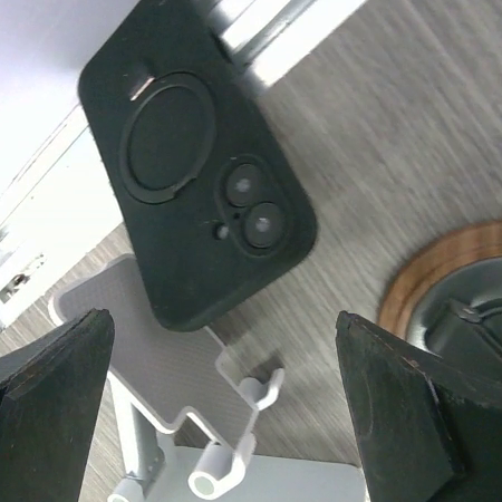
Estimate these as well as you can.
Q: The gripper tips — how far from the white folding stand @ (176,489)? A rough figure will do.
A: 112 mm from the fingertips.
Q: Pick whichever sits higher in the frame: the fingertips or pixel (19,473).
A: In the frame, the fingertips appear higher than pixel (19,473).
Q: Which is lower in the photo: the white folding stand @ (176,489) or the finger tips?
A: In the photo, the white folding stand @ (176,489) appears lower than the finger tips.
